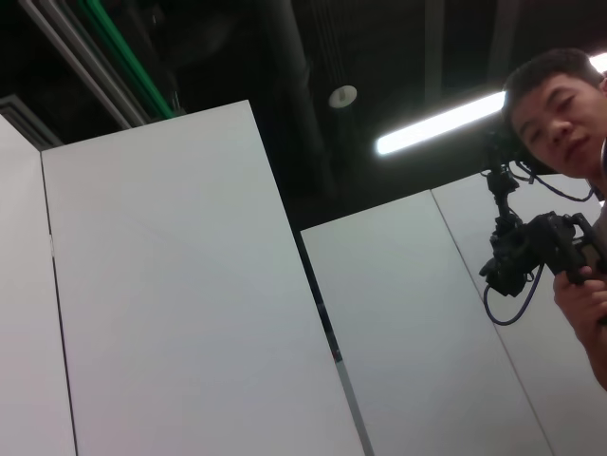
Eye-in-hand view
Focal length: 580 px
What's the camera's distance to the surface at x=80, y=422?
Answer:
85.3 cm
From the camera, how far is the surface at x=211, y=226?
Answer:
98.5 cm
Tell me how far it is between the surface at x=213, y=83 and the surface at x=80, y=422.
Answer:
295.3 cm
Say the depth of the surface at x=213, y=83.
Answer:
355.1 cm
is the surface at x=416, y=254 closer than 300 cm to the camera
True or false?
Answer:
true
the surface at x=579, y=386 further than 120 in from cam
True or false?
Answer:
false
